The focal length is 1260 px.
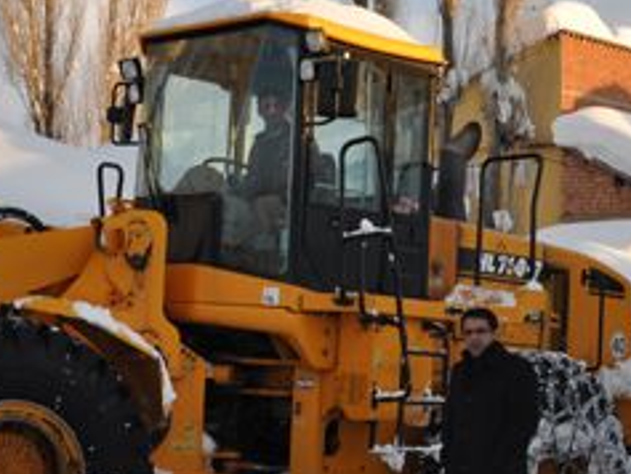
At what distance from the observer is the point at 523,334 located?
7590 mm

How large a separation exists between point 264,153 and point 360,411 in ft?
4.49

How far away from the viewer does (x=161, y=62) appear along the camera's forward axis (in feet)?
21.8

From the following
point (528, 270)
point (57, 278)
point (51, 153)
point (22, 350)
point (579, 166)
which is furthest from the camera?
point (579, 166)

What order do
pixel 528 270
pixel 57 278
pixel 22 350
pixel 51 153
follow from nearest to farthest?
pixel 22 350, pixel 57 278, pixel 528 270, pixel 51 153

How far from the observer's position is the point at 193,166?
6.47 m

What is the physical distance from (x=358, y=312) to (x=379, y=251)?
383mm

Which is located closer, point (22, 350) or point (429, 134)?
point (22, 350)

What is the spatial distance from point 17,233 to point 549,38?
25.7 m

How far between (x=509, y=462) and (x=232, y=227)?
2.10 m

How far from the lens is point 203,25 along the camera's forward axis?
6485 millimetres

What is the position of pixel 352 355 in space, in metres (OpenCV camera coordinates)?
(0.19, 0.60, 6.33)

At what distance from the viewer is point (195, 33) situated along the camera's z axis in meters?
6.55

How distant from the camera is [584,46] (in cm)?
3109

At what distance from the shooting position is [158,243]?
5.99m

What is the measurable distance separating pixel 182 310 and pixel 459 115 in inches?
746

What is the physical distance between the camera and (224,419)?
648 centimetres

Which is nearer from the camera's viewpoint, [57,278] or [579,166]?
[57,278]

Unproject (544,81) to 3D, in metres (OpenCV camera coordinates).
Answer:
(5.63, -3.81, 31.38)

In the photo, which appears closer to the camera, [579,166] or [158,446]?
[158,446]

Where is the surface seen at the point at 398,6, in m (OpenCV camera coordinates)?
(1.35, -3.74, 20.98)

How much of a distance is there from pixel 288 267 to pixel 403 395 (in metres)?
0.84

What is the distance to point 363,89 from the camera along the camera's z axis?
639cm
